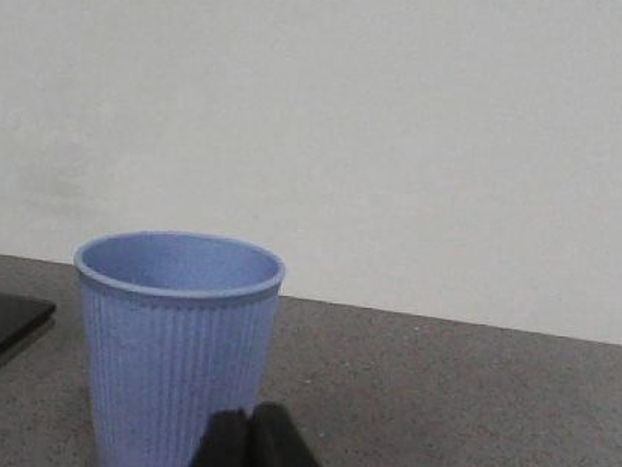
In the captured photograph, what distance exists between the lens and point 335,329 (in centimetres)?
51.7

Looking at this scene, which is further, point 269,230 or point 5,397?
point 269,230

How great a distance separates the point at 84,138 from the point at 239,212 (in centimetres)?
13.6

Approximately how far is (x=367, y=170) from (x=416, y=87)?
69 mm

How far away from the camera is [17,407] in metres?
0.367

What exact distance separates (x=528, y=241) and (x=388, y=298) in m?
0.111

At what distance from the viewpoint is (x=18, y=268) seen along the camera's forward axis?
22.34 inches

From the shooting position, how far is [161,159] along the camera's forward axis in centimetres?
57.3

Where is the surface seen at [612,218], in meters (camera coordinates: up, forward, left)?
(0.010, 0.551, -0.215)

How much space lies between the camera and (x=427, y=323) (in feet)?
1.800

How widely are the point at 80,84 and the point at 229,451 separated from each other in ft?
1.713

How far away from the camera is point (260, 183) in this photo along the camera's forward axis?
0.571m

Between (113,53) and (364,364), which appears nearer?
(364,364)

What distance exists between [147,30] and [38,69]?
0.094 meters

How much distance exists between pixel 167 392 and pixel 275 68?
35.2 centimetres

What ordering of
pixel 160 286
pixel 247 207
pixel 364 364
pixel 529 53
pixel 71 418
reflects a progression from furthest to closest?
1. pixel 247 207
2. pixel 529 53
3. pixel 364 364
4. pixel 71 418
5. pixel 160 286

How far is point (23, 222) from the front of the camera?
595 mm

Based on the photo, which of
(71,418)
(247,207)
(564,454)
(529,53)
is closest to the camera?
(71,418)

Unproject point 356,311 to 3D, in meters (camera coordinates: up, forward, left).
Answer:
(-0.059, 0.557, -0.034)

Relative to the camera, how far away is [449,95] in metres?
0.545

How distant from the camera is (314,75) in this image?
0.552m

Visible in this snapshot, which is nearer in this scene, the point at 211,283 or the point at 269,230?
the point at 211,283

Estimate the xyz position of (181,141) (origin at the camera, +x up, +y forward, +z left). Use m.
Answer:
(0.071, 0.569, 0.101)
